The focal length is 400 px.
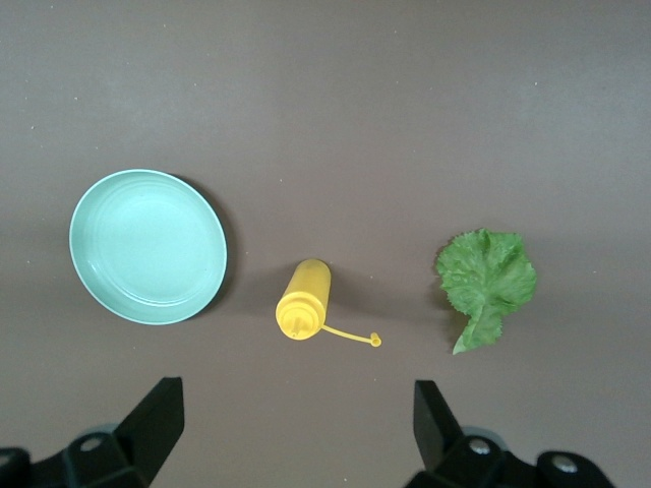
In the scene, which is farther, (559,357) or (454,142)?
(559,357)

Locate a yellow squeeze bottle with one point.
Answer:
(303, 297)

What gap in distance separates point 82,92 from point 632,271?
2.341 feet

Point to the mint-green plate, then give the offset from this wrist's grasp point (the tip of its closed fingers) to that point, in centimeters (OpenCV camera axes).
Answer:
[148,247], offset (-22.1, -5.7, 34.1)

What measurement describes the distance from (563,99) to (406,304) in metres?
0.305

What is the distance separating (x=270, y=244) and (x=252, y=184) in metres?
0.078

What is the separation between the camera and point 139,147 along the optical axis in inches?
19.00

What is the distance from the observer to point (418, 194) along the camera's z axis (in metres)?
0.480

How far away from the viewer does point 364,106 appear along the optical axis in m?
0.460

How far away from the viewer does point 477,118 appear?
1.501 ft

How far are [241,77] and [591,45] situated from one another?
0.397m

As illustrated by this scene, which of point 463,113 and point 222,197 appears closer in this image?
point 463,113

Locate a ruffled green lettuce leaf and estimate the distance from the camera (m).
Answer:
(487, 278), 0.488 m

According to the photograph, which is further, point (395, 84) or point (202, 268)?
point (202, 268)

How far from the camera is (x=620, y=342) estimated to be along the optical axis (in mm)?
512

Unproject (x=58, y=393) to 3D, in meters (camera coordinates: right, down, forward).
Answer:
(-0.391, 0.215, 0.566)

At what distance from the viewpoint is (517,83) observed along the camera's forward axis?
0.447 m

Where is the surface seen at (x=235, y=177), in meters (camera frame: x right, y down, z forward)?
(-0.114, -0.084, 0.485)

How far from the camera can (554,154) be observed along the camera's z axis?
0.463 metres

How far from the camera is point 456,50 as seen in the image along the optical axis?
17.43 inches
